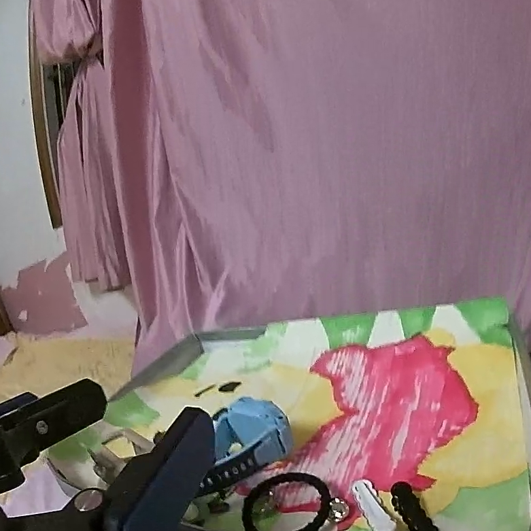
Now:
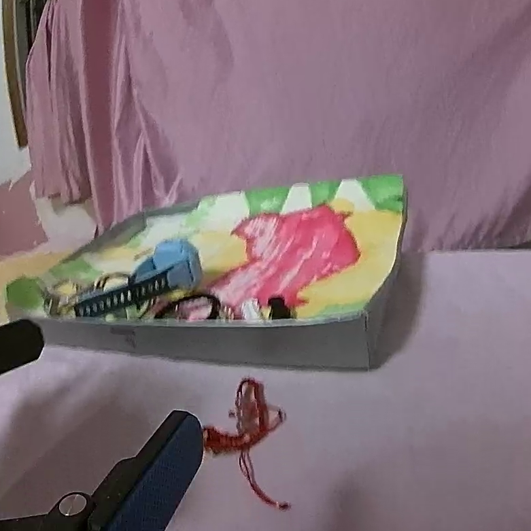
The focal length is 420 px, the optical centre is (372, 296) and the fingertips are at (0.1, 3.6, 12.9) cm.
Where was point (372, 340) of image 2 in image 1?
out of view
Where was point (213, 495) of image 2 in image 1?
out of view
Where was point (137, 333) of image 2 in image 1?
out of view
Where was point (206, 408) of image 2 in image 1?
out of view
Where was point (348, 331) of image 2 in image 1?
out of view
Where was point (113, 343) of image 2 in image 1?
out of view
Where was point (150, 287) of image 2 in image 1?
[235, 470]
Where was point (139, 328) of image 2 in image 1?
out of view
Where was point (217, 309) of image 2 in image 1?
[328, 501]
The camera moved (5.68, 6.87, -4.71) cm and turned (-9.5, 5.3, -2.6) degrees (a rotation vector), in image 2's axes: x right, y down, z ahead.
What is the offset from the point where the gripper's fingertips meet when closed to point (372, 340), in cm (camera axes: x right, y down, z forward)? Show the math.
In image 1: out of view, so can't triangulate
Depth by eye ~ 22.8 cm
Right of the camera = (x - centre x) * depth / focal length = (372 - 372) * 22.8 / 420 = 0.0 cm
Down from the camera = (y - centre y) * depth / focal length = (340 - 296) * 22.8 / 420 = 2.4 cm
Offset = (right, down, depth) - fingertips = (0.0, 2.4, 22.8) - (0.1, 3.6, 12.9) = (-0.1, -1.2, 9.9) cm
Between the fingers? no
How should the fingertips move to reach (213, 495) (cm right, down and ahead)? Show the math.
In image 1: out of view, so can't triangulate
Depth by eye ~ 16.3 cm
Right of the camera ~ -7.2 cm
Down from the camera ~ 9.0 cm
Offset = (right, down, depth) - fingertips = (-7.2, 9.0, 16.3) - (0.1, 3.6, 12.9) = (-7.3, 5.4, 3.4) cm
Between the fingers? no
